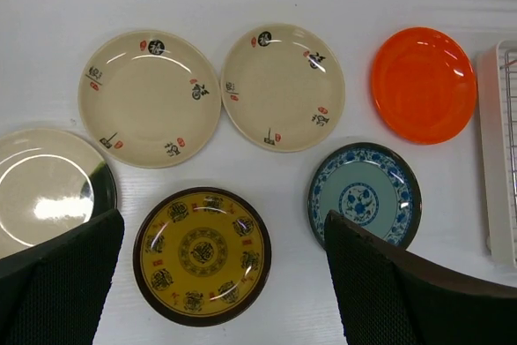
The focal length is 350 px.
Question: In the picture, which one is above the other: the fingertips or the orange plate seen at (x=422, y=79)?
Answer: In the picture, the orange plate seen at (x=422, y=79) is above the fingertips.

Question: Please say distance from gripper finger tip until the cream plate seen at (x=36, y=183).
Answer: Something like 0.294 meters.

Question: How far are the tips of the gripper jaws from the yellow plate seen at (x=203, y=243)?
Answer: My estimate: 0.245 meters.

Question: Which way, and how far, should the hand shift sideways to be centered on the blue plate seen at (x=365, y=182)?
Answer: Something like 0.164 meters right.

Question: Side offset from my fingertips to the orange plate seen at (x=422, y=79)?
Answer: 0.246 meters right, roughly.

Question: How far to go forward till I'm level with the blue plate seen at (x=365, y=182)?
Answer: That'd be 0.184 meters.

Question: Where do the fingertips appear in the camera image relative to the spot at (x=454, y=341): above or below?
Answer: The fingertips appear above the spot at (x=454, y=341) in the camera image.

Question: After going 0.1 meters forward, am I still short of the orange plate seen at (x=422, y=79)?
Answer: yes

